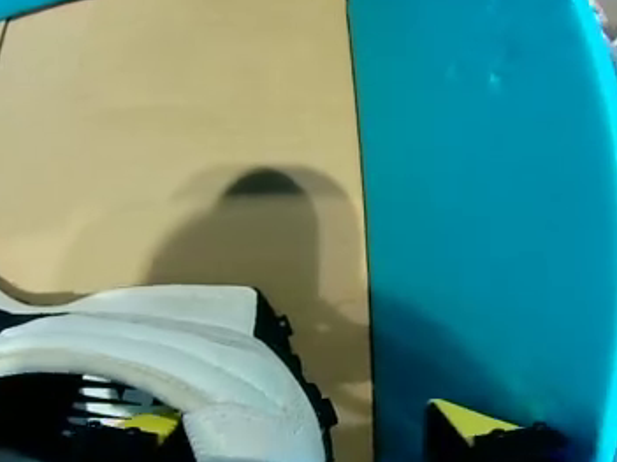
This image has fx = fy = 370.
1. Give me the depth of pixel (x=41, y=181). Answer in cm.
Roughly 15.0 cm from the viewpoint.
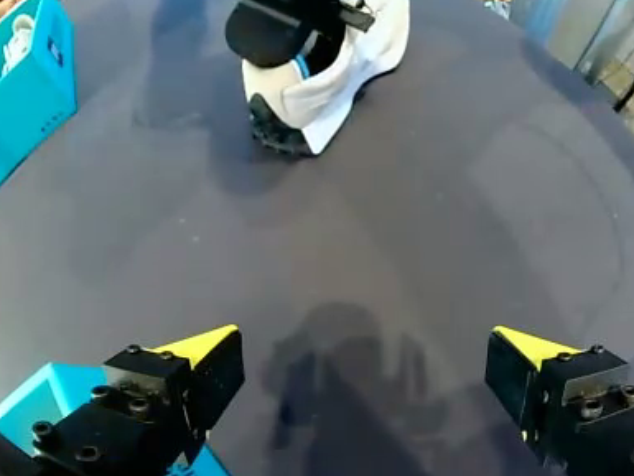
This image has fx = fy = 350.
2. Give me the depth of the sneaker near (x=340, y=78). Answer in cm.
Roughly 29.9 cm from the viewpoint.
